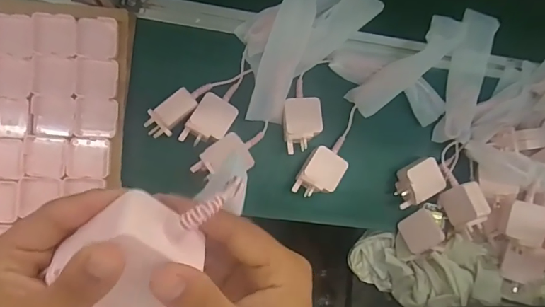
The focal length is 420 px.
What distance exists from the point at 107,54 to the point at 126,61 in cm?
3.0

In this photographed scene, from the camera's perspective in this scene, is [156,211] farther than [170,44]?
No

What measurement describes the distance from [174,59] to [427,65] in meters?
0.483

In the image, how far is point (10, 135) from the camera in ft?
2.063

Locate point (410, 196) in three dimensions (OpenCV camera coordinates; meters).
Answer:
(0.232, 0.072, 0.705)

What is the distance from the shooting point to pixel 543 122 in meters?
0.714

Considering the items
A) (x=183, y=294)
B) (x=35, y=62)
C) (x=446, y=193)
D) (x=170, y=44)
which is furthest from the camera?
(x=170, y=44)

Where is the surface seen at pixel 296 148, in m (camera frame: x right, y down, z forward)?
(0.041, -0.008, 0.699)

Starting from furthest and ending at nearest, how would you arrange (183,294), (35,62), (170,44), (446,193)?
(170,44), (446,193), (35,62), (183,294)

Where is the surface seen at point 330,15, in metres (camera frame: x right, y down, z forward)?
(0.098, -0.233, 0.710)

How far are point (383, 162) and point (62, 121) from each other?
1.742ft

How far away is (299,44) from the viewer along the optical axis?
0.683 meters

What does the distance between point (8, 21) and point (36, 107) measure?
5.20 inches

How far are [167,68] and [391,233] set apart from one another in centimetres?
53.8

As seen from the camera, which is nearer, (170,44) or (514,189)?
(514,189)

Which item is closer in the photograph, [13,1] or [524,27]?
[13,1]

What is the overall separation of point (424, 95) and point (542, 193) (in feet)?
0.842

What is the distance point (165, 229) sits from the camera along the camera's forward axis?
230 millimetres

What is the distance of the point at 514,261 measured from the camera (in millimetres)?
696

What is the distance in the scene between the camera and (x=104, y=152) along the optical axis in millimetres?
645

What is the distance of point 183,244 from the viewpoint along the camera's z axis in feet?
0.773

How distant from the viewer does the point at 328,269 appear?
3.256ft

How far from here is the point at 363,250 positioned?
76.9 cm
